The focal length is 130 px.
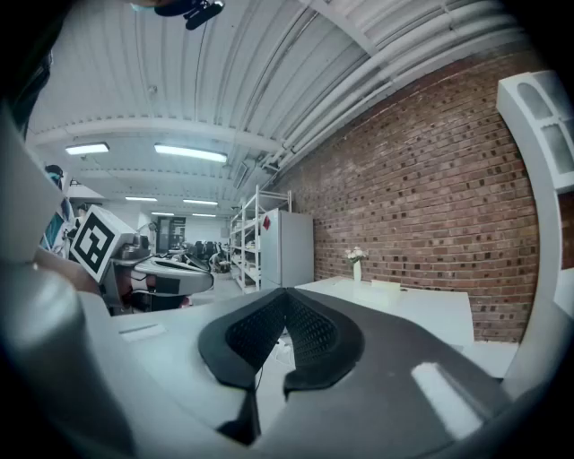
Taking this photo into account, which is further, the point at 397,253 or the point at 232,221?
the point at 232,221

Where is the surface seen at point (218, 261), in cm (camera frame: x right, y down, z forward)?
(-232.3, 122.9, 424.5)

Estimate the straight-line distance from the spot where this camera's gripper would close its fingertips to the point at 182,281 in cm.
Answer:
12.6

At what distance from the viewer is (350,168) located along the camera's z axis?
1.369m

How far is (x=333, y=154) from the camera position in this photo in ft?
5.206

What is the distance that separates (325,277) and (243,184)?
2.835m

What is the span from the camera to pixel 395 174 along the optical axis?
94.7cm

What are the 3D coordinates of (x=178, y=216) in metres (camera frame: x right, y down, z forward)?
(-4.062, -0.327, 4.271)

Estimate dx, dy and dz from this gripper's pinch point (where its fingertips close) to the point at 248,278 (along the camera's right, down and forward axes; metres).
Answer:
(-0.798, 1.077, 2.608)

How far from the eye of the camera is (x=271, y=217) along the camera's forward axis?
5.290 feet

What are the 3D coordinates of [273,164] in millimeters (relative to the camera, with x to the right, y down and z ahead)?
(-239, -1138, 2406)

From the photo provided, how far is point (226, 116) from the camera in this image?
1.590 metres

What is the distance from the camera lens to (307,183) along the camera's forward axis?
203.6 cm

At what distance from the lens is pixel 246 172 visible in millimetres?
2740

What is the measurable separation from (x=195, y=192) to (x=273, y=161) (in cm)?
334.3

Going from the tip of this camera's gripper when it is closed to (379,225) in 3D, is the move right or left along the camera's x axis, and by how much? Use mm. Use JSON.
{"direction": "right", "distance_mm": 846}

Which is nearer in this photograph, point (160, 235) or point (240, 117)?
point (240, 117)

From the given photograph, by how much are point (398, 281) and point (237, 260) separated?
10.759 feet

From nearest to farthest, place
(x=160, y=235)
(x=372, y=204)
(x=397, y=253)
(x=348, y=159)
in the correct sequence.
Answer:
(x=397, y=253) → (x=372, y=204) → (x=348, y=159) → (x=160, y=235)

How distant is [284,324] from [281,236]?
1.398 metres

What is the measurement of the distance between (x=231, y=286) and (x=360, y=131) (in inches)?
149.48

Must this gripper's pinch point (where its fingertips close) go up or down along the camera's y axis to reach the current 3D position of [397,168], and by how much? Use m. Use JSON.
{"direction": "up", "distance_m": 0.539}

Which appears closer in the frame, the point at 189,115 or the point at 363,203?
the point at 363,203

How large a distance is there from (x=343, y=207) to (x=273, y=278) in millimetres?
1132

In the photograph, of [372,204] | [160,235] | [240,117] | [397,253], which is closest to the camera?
[397,253]

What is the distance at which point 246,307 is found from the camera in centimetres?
6.9

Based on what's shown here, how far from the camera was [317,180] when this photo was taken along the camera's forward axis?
184.4 cm
